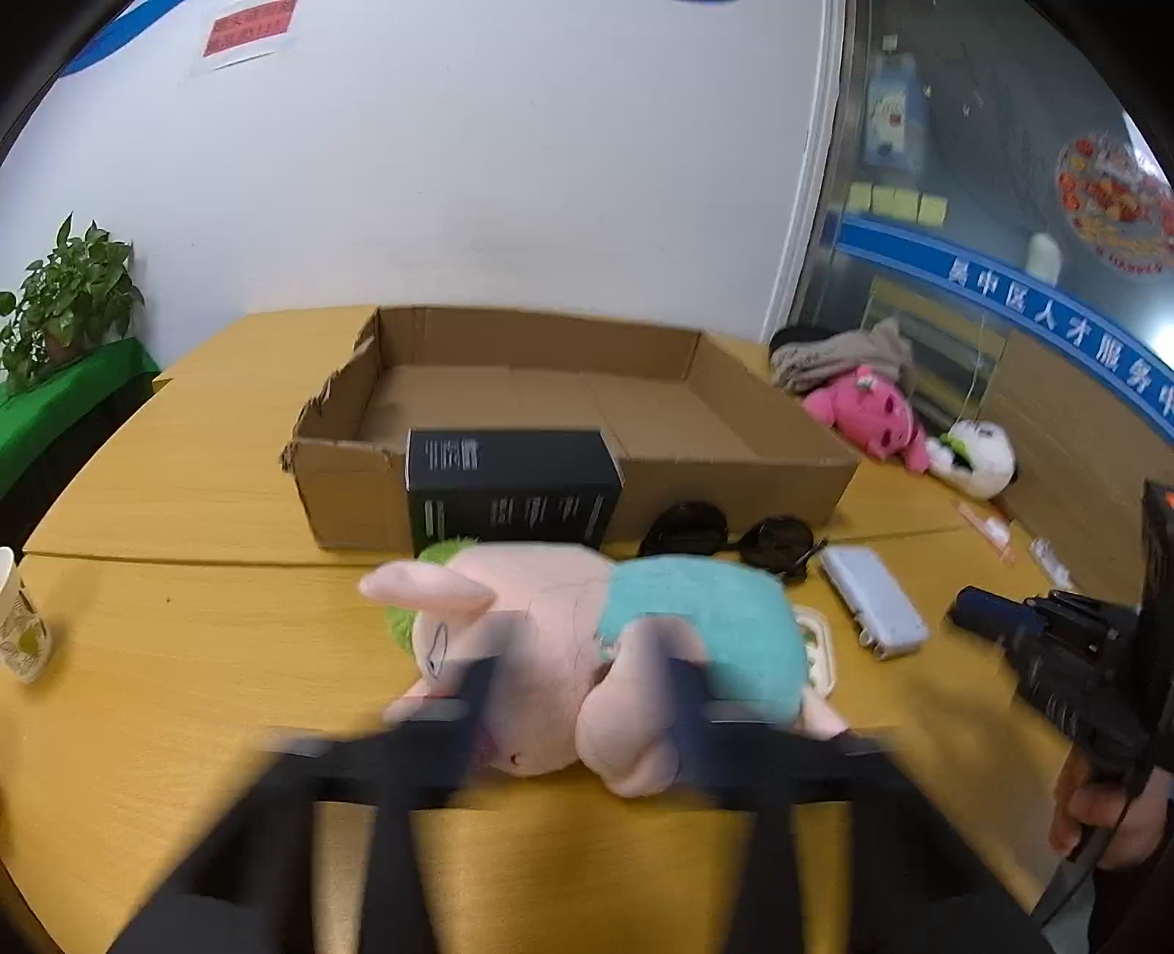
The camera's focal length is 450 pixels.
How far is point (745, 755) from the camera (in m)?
0.07
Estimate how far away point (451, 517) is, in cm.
20.0
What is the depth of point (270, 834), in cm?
4.7
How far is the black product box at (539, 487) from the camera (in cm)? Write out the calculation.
Real span ≈ 9.7 cm
Edge pixels: (407, 491), (621, 485)
Span in the image = √((621 - 407)² + (491 - 485)²) = 214 px
Distance from the camera = focal length · real span / span in the image = 450 · 9.7 / 214 = 20.4 cm
